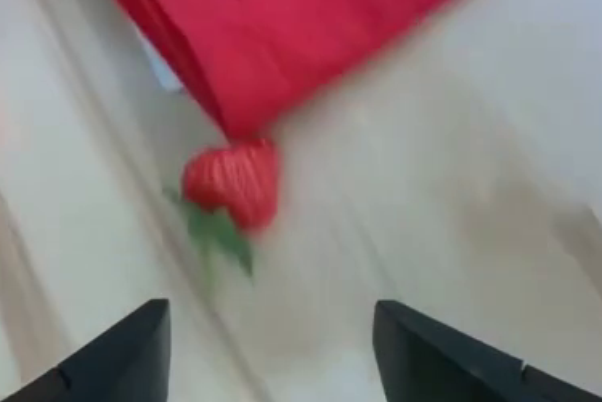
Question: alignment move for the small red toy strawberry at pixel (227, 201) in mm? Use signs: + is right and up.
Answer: -13, 10

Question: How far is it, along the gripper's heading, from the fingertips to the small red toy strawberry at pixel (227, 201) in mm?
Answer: 57

